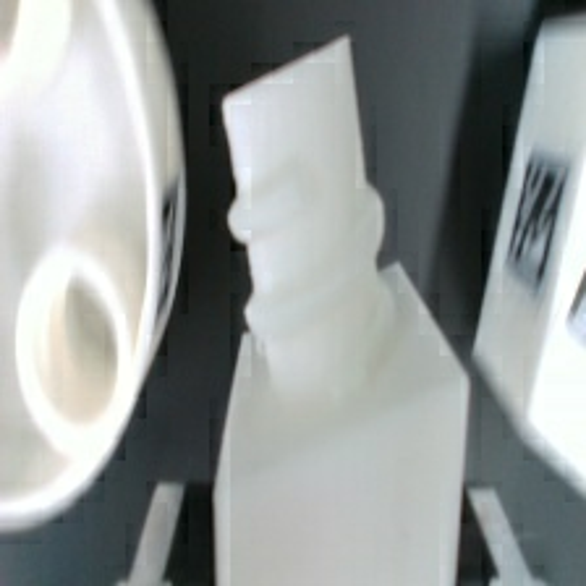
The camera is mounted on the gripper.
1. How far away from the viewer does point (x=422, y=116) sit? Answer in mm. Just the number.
144
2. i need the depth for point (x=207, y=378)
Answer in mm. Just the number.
155
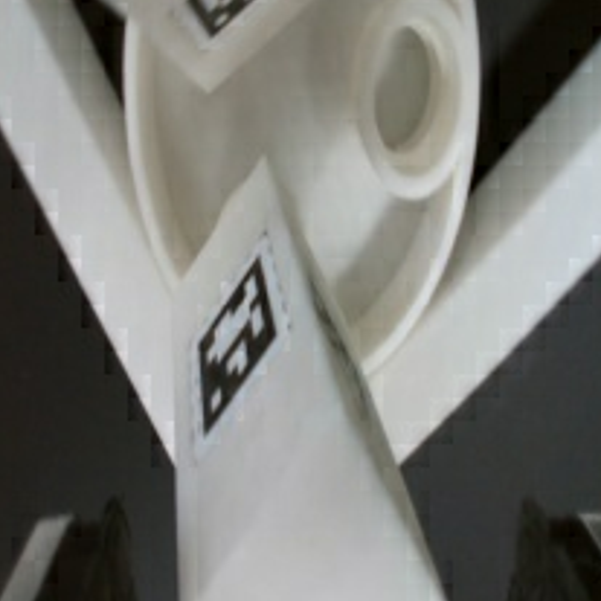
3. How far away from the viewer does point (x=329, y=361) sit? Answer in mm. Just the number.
81
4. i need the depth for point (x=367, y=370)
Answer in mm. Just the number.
148
